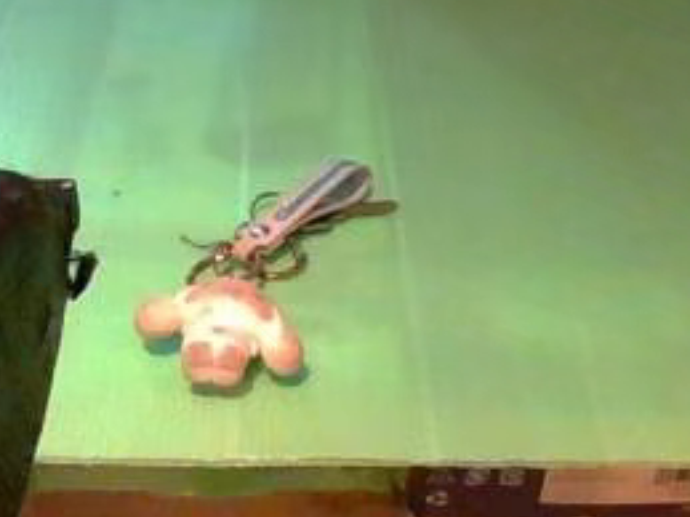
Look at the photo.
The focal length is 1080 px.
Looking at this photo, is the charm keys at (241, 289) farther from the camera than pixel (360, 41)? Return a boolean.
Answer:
False
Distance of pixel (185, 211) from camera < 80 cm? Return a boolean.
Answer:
True
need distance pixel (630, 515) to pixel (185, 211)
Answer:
As the crow flies, pixel (630, 515) to pixel (185, 211) is 198 mm.
